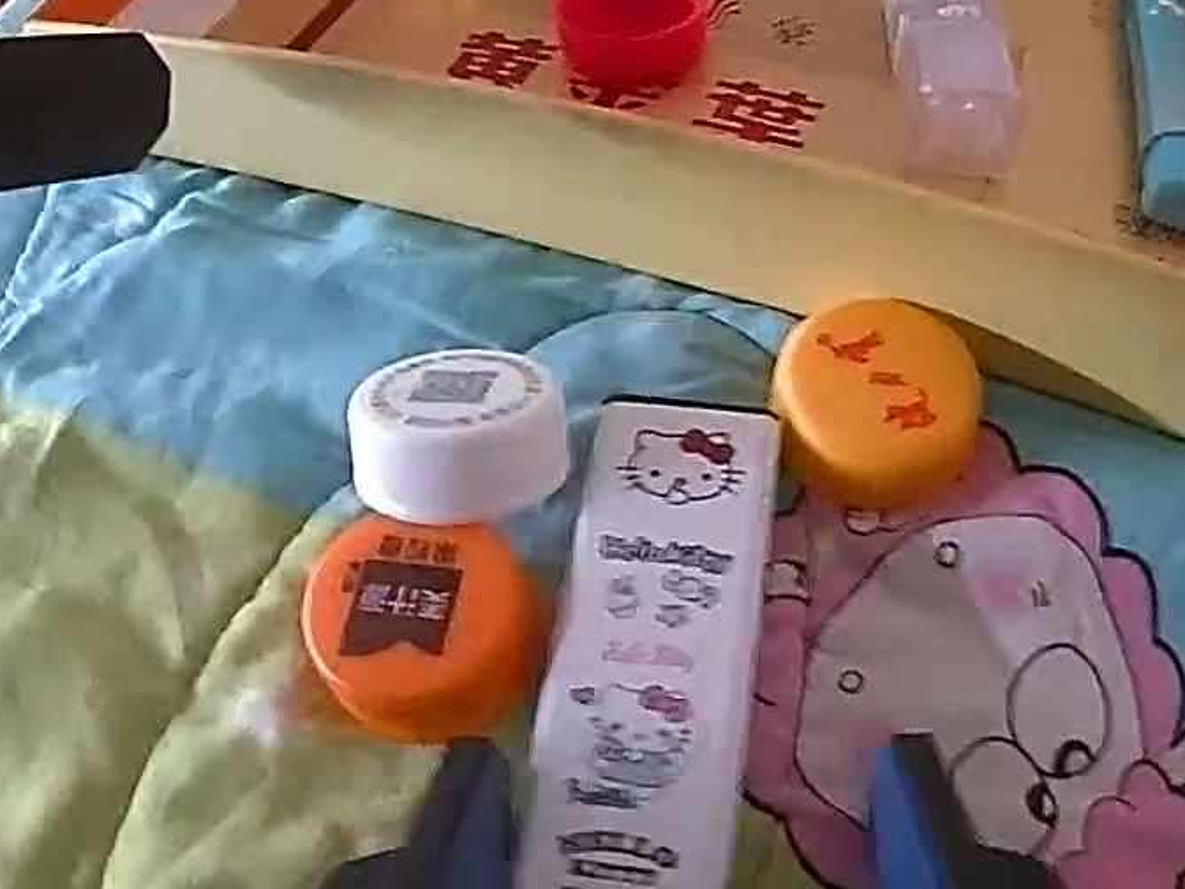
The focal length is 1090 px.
Would a block dropped immediately to the image-right of the teal lighter crowd the space between the teal lighter and the white cap at <457, 434>? No
Suppose someone pokes the teal lighter so it slides right in the picture; does it go away from the centre or toward the centre of the frame? Away from the centre
